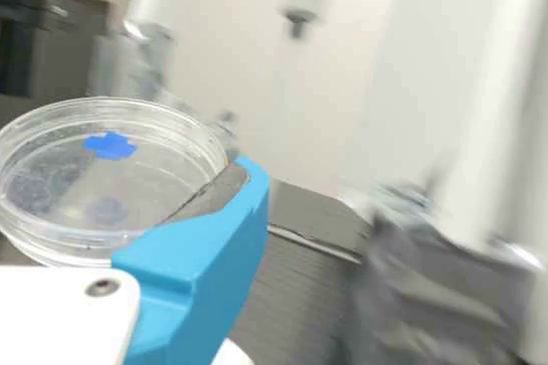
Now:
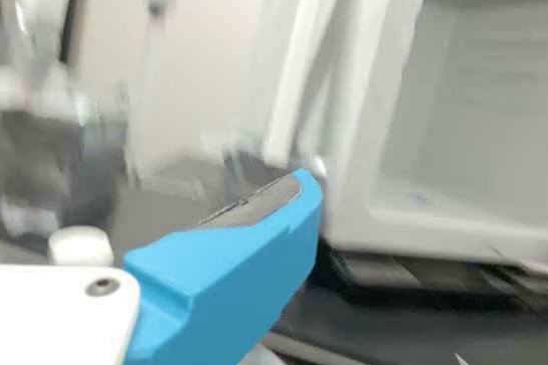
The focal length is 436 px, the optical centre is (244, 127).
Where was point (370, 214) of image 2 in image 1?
out of view
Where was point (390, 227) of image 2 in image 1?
out of view
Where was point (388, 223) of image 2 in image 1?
out of view
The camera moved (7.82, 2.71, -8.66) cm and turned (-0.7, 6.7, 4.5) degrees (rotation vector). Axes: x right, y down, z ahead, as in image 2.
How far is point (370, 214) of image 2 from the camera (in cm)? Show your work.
In image 1: out of view, so can't triangulate
Estimated depth: about 40.1 cm
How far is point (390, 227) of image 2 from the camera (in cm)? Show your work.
In image 1: out of view, so can't triangulate
Estimated depth: about 41.2 cm
